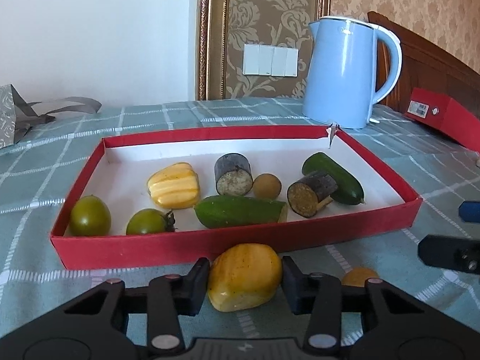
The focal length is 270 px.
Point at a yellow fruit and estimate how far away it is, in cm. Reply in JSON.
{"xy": [244, 281], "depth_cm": 13.0}
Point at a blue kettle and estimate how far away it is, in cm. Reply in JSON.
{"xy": [344, 72], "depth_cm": 46.1}
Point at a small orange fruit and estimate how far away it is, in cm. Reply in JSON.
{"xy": [359, 276], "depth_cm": 15.7}
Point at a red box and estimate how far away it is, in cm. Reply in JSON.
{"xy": [451, 119], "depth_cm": 50.6}
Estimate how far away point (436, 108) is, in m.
0.534
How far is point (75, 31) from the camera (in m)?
0.511
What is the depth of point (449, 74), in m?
0.975
